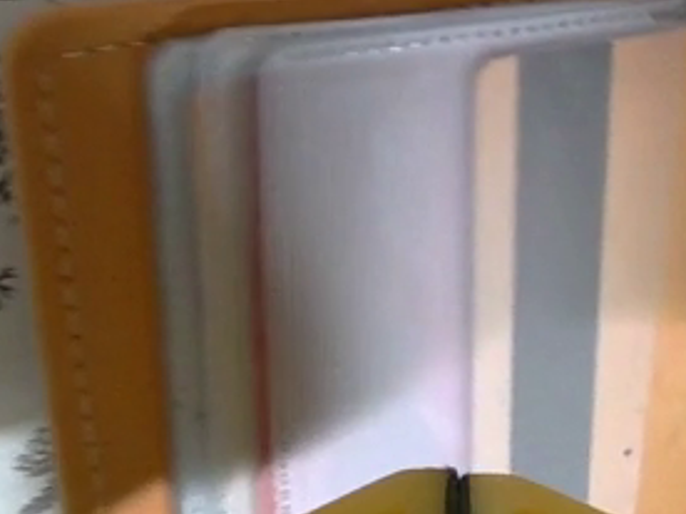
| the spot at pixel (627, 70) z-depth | 11.0 centimetres. |
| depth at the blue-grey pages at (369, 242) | 10.3 centimetres. |
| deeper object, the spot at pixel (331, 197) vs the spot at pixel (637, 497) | The spot at pixel (637, 497). |
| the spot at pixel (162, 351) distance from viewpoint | 10.2 centimetres. |
